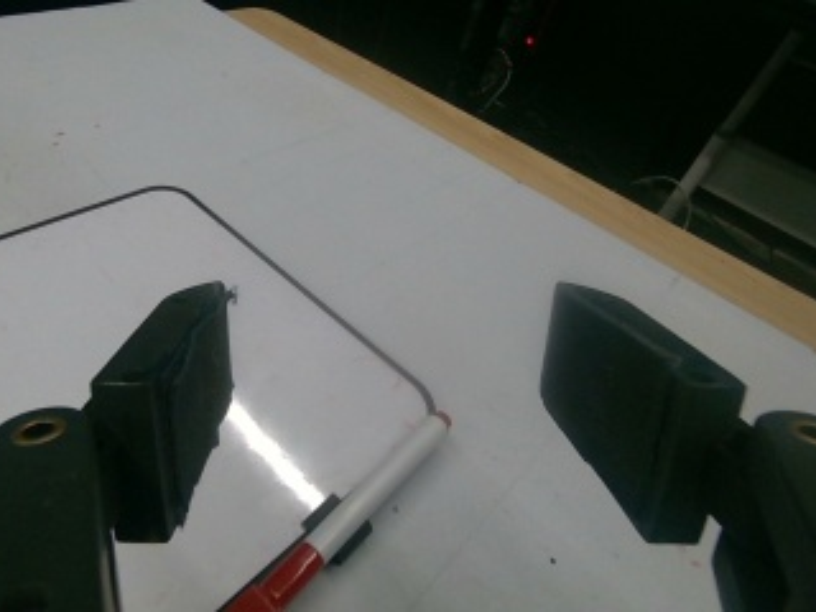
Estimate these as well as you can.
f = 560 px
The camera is 7.5 in above the work surface.
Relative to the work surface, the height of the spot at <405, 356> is 0.0 in.
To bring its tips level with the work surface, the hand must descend 4.3 in.
